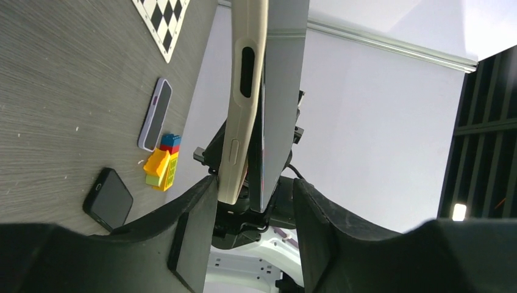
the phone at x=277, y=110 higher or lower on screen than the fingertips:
higher
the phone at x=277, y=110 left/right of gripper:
right
